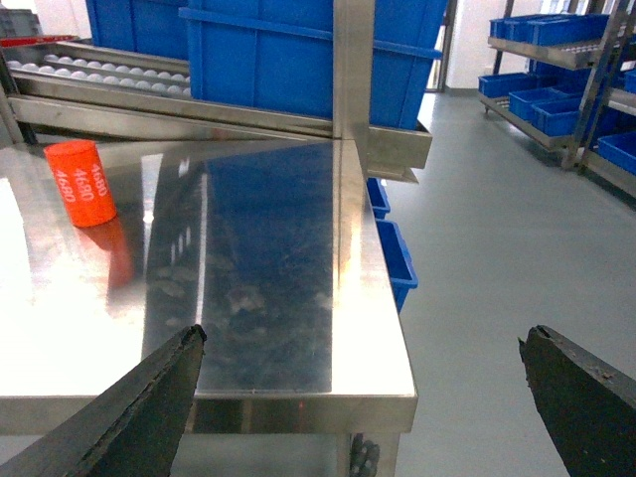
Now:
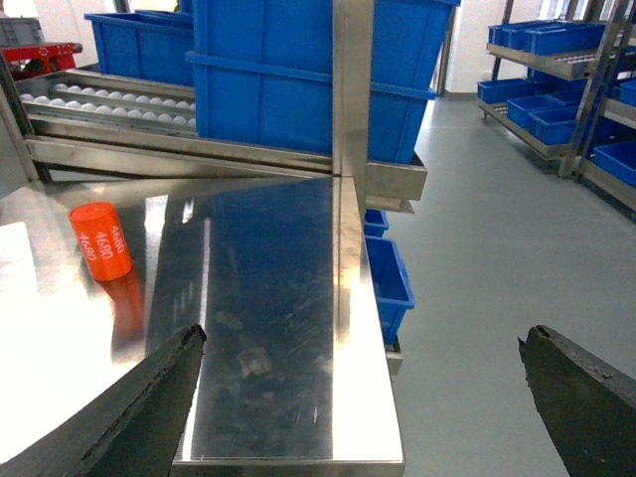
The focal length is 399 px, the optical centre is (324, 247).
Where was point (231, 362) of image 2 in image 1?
[219, 299]
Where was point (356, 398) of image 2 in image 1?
[360, 334]
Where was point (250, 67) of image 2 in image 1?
[247, 23]
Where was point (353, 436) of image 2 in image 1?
[357, 370]
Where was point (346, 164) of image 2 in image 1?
[347, 126]
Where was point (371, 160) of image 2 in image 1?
[373, 124]
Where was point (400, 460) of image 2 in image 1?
[412, 394]
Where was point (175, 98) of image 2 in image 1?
[170, 72]
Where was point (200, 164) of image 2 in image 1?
[194, 126]
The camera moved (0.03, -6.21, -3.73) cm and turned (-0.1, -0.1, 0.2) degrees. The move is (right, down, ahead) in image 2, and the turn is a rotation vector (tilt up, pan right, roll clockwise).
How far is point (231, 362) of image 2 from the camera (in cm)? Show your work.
In image 1: (219, 299)
Lens distortion: small
Corrected for the turn = (219, 299) rotated by (0.1, 0.1, -0.2) degrees = (220, 299)
Shift in y = 299 - 362 = -63 px
Pixels from centre = 299 - 247 = 52 px
Depth = (focal length × move down - pixels from centre × move ahead) / shift = (399 × (-6.21) - 52 × (-3.73)) / (-63) = (-2477.79 - (-193.96)) / (-63) = -2283.83 / (-63) = 36.3 cm
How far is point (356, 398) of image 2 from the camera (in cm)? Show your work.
In image 1: (360, 334)
Lens distortion: small
Corrected for the turn = (360, 334) rotated by (0.1, 0.1, -0.2) degrees = (361, 333)
Shift in y = 333 - 398 = -65 px
Pixels from centre = 333 - 247 = 86 px
Depth = (focal length × move down - pixels from centre × move ahead) / shift = (399 × (-6.21) - 86 × (-3.73)) / (-65) = (-2477.79 - (-320.78)) / (-65) = -2157.01 / (-65) = 33.2 cm
